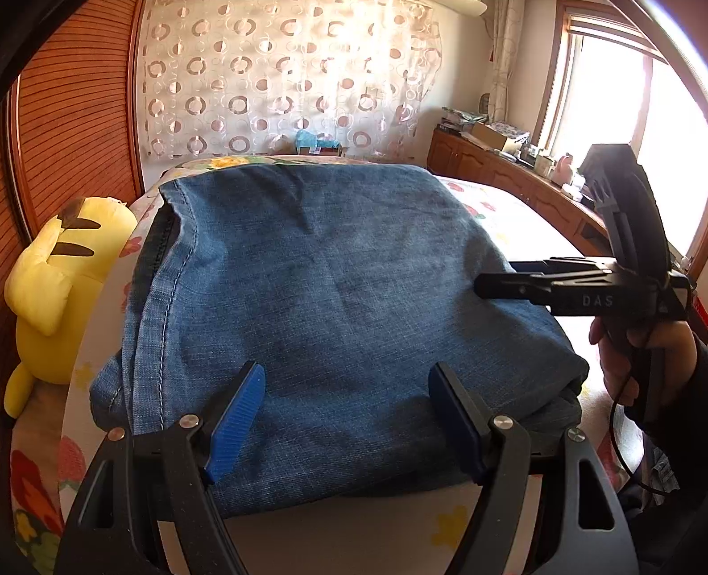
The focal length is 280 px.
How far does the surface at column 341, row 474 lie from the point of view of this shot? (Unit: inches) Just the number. 3.3
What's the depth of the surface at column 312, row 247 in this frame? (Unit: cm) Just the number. 17.6
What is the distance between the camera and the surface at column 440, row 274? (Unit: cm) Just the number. 17.6
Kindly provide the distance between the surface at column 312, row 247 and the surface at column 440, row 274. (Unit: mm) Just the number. 85
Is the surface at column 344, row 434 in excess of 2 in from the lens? Yes.
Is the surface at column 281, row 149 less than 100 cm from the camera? No.
